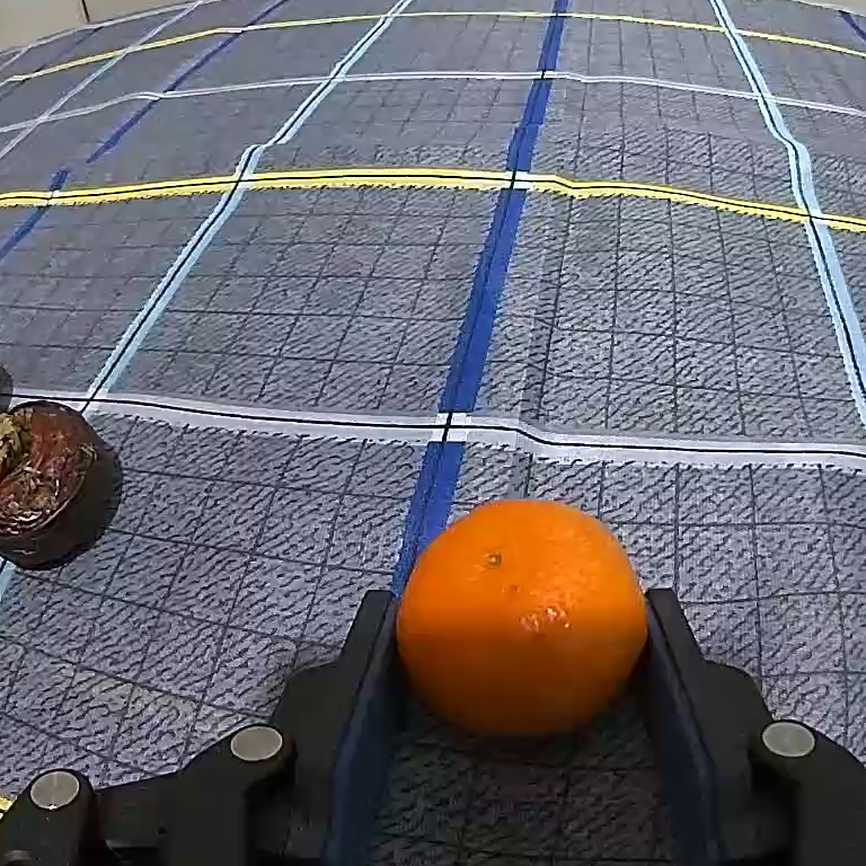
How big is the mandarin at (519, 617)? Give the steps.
Physical span: about 3.8 cm
Edges: (396, 617), (645, 617)
Span in pixels = 645 - 396 = 249 px
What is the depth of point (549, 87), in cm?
28.3
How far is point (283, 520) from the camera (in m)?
0.14
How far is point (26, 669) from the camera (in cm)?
11.8
